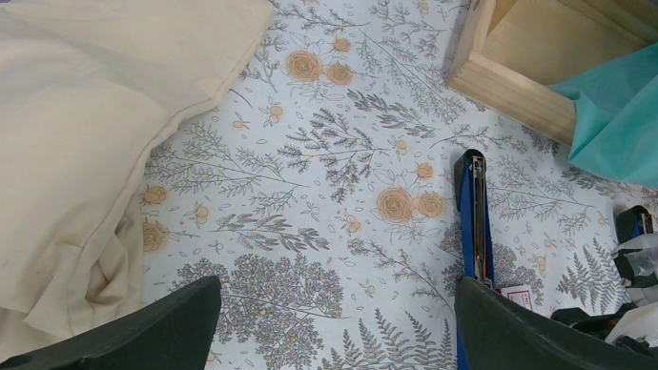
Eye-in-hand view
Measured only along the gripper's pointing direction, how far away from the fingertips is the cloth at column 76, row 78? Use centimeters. about 18.8cm
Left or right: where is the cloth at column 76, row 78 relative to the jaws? left
